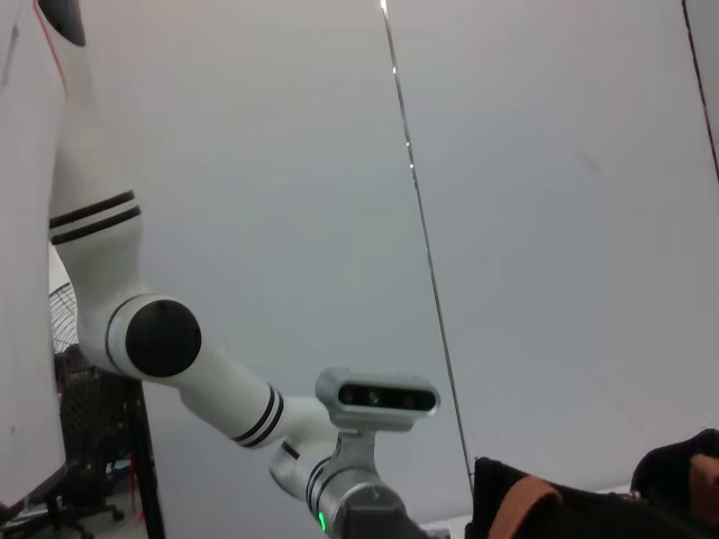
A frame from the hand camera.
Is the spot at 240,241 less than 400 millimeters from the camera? No
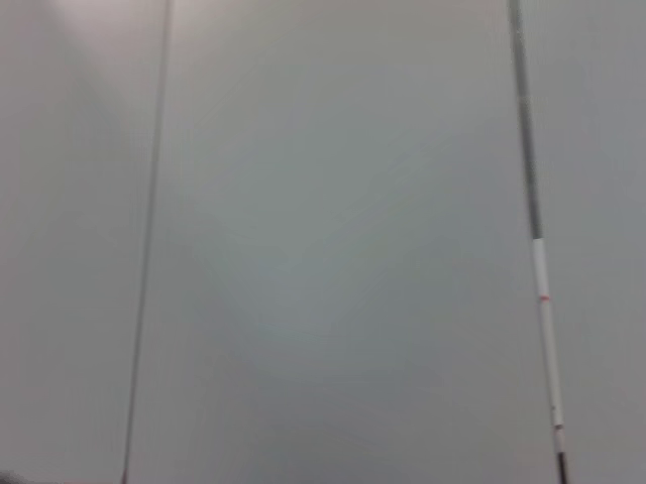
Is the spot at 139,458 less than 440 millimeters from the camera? No
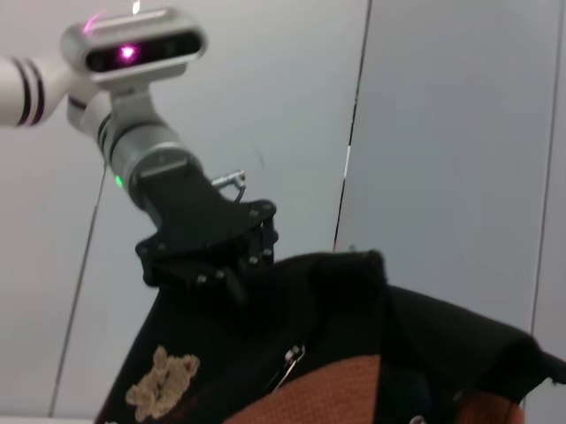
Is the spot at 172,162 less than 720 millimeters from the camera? Yes
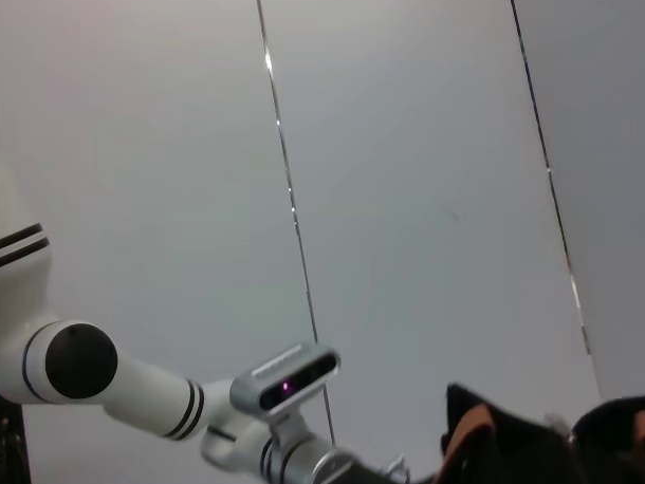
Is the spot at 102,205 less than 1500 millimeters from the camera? Yes
